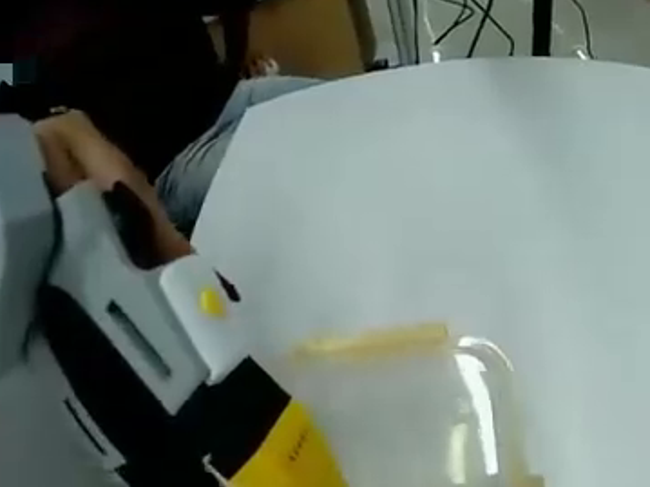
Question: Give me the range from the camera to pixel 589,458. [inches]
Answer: 5.2

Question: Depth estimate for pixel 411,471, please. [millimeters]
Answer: 165

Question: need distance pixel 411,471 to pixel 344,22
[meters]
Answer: 1.779

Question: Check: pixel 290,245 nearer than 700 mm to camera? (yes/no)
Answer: Yes.

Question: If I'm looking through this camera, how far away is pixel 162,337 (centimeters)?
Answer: 8.4

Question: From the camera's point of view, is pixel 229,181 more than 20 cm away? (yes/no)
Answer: Yes.

